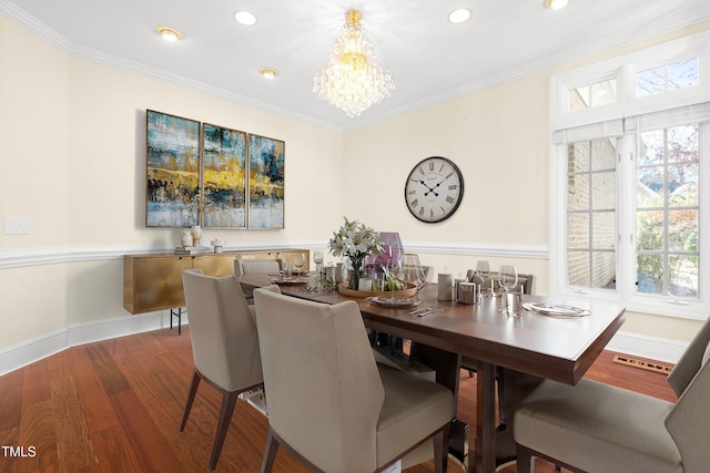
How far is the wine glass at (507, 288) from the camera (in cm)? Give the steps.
Edge pixels: (508, 265), (508, 315)
True size ≈ 26.0 cm
Apparent size = 315 - 265 = 50 px
Focal length ≈ 340 px
Distance from the camera = focal length × true size / apparent size = 340 × 26.0 / 50 = 176.8 cm
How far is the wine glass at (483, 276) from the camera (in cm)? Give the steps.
Edge pixels: (480, 260), (486, 290)
True size ≈ 19.0 cm
Apparent size = √((486 - 480)² + (290 - 260)²) = 31 px
Distance from the camera = focal length × true size / apparent size = 340 × 19.0 / 31 = 208.4 cm
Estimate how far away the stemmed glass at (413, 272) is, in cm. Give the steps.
Edge pixels: (409, 253), (417, 290)
True size ≈ 25.9 cm
Apparent size = √((417 - 409)² + (290 - 253)²) = 38 px
Distance from the camera = focal length × true size / apparent size = 340 × 25.9 / 38 = 231.7 cm
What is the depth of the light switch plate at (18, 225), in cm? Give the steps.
Edge pixels: (3, 226), (29, 226)
True size ≈ 21.0 cm
Apparent size = 29 - 3 = 26 px
Distance from the camera = focal length × true size / apparent size = 340 × 21.0 / 26 = 274.6 cm
